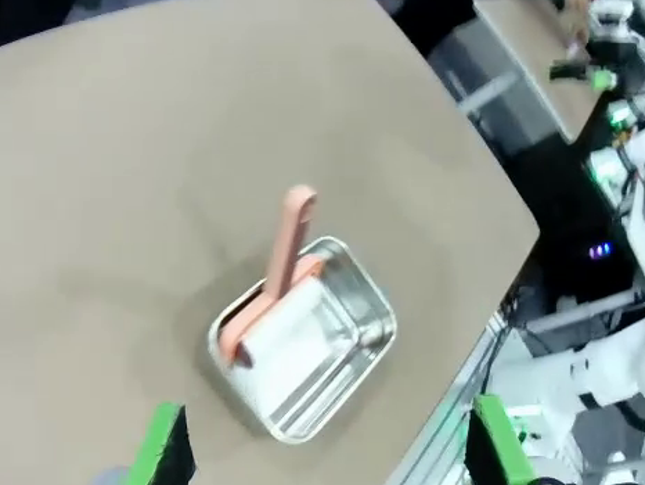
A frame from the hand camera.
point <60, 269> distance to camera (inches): 15
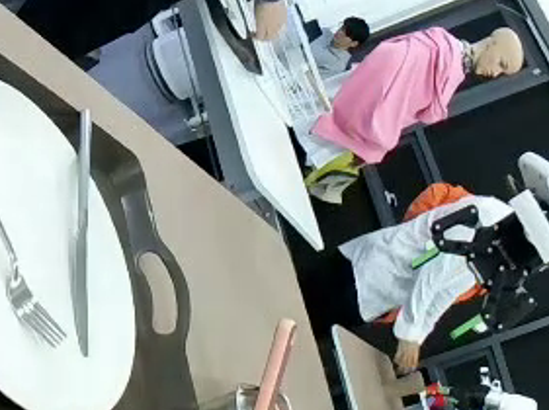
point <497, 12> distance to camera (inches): 176
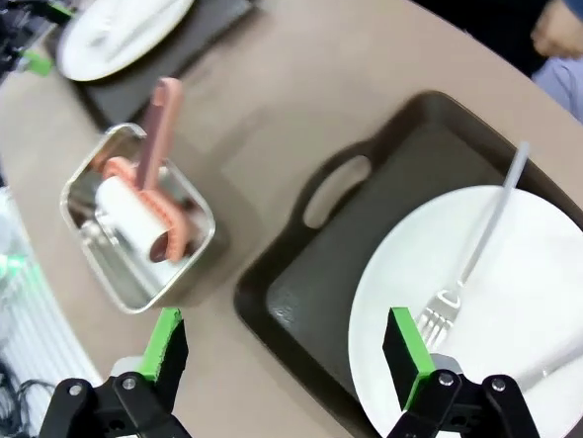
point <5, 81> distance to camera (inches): 22
